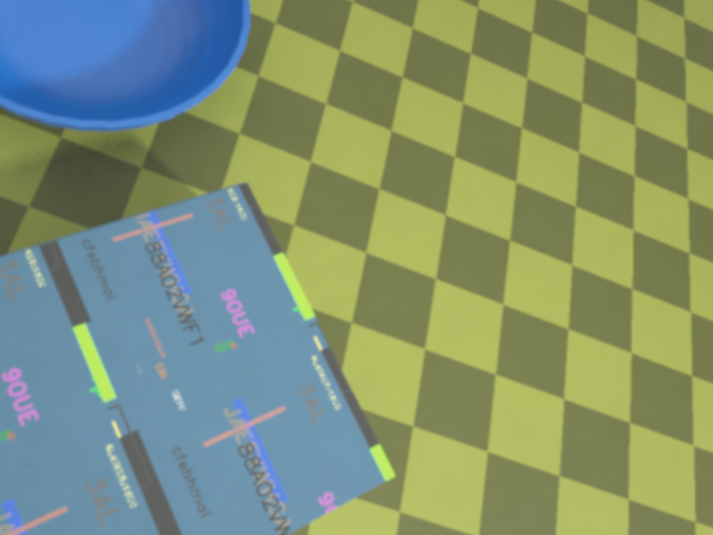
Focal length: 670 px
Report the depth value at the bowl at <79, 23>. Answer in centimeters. roughly 29.0 cm
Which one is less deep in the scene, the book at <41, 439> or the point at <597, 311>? the book at <41, 439>
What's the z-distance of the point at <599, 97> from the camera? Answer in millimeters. roughly 418 mm
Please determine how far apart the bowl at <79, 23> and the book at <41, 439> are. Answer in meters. roughly 0.193 m
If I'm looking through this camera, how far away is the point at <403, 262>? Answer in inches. roughly 12.5 in
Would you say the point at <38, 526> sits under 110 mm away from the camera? nope
